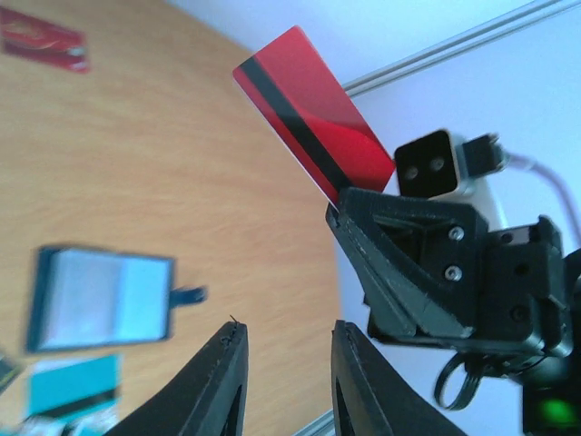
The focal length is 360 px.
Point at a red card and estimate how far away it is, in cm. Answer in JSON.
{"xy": [285, 79], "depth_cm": 14.7}
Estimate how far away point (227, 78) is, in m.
0.619
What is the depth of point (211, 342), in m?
0.079
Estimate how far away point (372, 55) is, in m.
0.740
